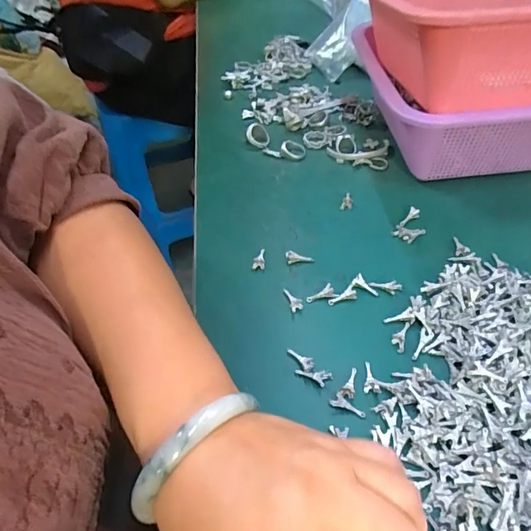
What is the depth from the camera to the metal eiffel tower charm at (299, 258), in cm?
34.3
